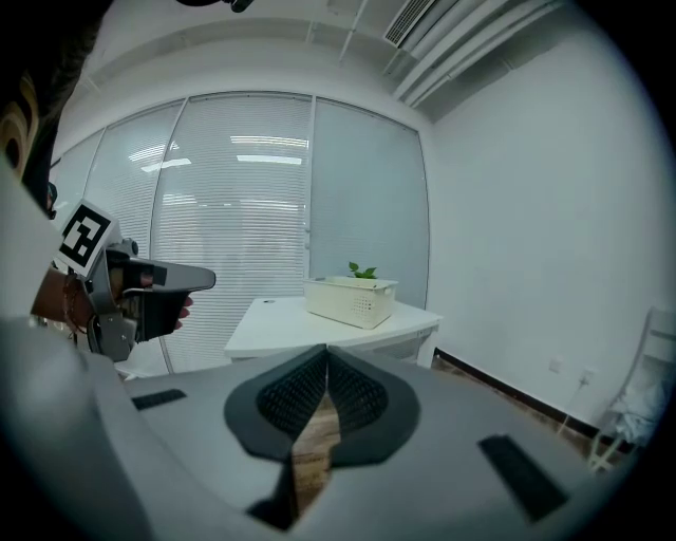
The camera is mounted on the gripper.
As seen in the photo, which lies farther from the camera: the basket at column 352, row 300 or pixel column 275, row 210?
pixel column 275, row 210
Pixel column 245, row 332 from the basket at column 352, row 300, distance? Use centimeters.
36.2 cm
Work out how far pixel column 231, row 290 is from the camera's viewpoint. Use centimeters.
87.5 cm
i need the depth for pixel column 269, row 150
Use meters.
0.885 m
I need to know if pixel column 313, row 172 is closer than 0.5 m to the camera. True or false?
false
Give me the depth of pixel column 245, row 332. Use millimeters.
444 mm
